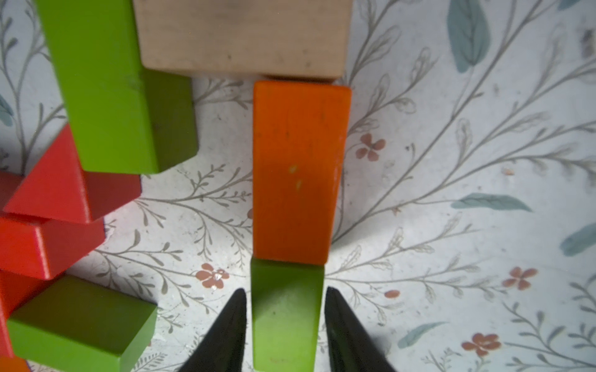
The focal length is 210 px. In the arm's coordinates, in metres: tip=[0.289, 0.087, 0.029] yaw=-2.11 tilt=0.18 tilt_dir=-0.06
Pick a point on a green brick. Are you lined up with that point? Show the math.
Green brick: pixel (286, 315)
Where the gripper would land: (290, 301)
Error right in the image ≈ -0.001 m
Error up in the image ≈ 0.000 m
Image right, in the arm's axes = (cos(yaw), sin(yaw)) = (cos(-2.11), sin(-2.11)) = (-0.513, -0.858)
Image up, in the arm's axes = (-sin(yaw), cos(yaw)) = (0.858, -0.513)
Move = error right × image right + error up × image up = -0.001 × (-0.513, -0.858) + 0.000 × (0.858, -0.513) = (0.001, 0.001) m
Goal = tip + move = (0.289, 0.087) + (0.001, 0.001) = (0.290, 0.088) m
Length of the move = √(0.001² + 0.001²) = 0.001 m
Lined up (within 0.02 m)? 0.001 < 0.02, so yes
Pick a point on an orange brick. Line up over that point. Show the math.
Orange brick: pixel (297, 174)
Where the gripper would land: (290, 301)
Error right in the image ≈ 0.002 m
Error up in the image ≈ 0.058 m
Image right, in the arm's axes = (cos(yaw), sin(yaw)) = (cos(-2.11), sin(-2.11)) = (-0.513, -0.858)
Image up, in the arm's axes = (-sin(yaw), cos(yaw)) = (0.858, -0.513)
Move = error right × image right + error up × image up = 0.002 × (-0.513, -0.858) + 0.058 × (0.858, -0.513) = (0.049, -0.031) m
Goal = tip + move = (0.289, 0.087) + (0.049, -0.031) = (0.338, 0.056) m
Length of the move = √(0.049² + (-0.031)²) = 0.058 m
Lined up before moving (within 0.02 m)? 0.058 ≥ 0.02, so no
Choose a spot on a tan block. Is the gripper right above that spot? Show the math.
Tan block: pixel (246, 34)
Where the gripper would land: (290, 301)
Error right in the image ≈ -0.012 m
Error up in the image ≈ 0.096 m
Image right, in the arm's axes = (cos(yaw), sin(yaw)) = (cos(-2.11), sin(-2.11)) = (-0.513, -0.858)
Image up, in the arm's axes = (-sin(yaw), cos(yaw)) = (0.858, -0.513)
Move = error right × image right + error up × image up = -0.012 × (-0.513, -0.858) + 0.096 × (0.858, -0.513) = (0.089, -0.039) m
Goal = tip + move = (0.289, 0.087) + (0.089, -0.039) = (0.378, 0.048) m
Length of the move = √(0.089² + (-0.039)²) = 0.097 m
Lined up (within 0.02 m)? 0.097 ≥ 0.02, so no
